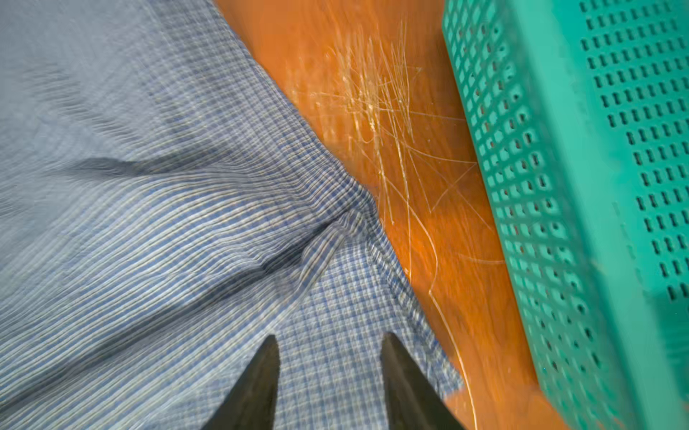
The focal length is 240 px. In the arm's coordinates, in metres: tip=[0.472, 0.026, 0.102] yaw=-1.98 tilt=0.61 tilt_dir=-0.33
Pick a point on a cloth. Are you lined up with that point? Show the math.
Cloth: pixel (192, 235)
Spot straight below the gripper: (338, 301)
Offset right in the image ≈ -0.102 m
Offset up in the image ≈ 0.045 m
Image right, in the arm's axes = (cos(yaw), sin(yaw)) = (cos(-1.98), sin(-1.98)) = (-0.398, -0.917)
Image up, in the arm's axes = (-sin(yaw), cos(yaw)) = (0.917, -0.398)
Move = offset right · image right + offset up · image up = -0.102 · (-0.398, -0.917) + 0.045 · (0.917, -0.398) = (0.082, 0.076) m
Goal = tip + move = (0.472, 0.026) + (0.082, 0.076) = (0.554, 0.102) m
Length of the move = √(0.082² + 0.076²) = 0.112 m
Lined up (within 0.02 m)? 0.112 ≥ 0.02, so no
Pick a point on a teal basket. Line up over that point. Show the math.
Teal basket: pixel (596, 257)
Spot straight below the gripper: (338, 301)
Offset right in the image ≈ 0.089 m
Offset up in the image ≈ 0.034 m
Image right, in the arm's axes = (cos(yaw), sin(yaw)) = (cos(-1.98), sin(-1.98)) = (-0.398, -0.917)
Image up, in the arm's axes = (-sin(yaw), cos(yaw)) = (0.917, -0.398)
Move = offset right · image right + offset up · image up = 0.089 · (-0.398, -0.917) + 0.034 · (0.917, -0.398) = (-0.004, -0.095) m
Goal = tip + move = (0.472, 0.026) + (-0.004, -0.095) = (0.468, -0.069) m
Length of the move = √((-0.004)² + (-0.095)²) = 0.095 m
Lined up to begin with (within 0.02 m)? 0.095 ≥ 0.02, so no
